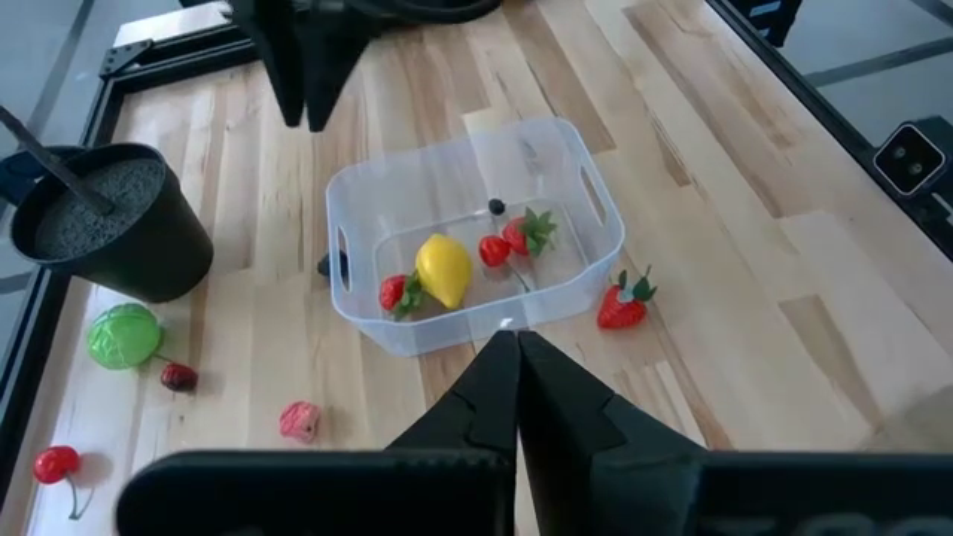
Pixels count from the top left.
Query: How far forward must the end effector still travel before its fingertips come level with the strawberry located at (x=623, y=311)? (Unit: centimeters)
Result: ~21.9 cm
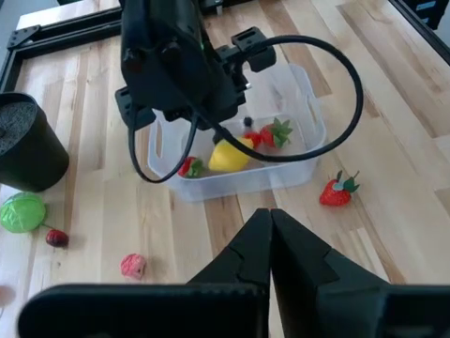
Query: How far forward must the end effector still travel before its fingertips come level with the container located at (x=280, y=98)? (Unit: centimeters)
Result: ~36.6 cm
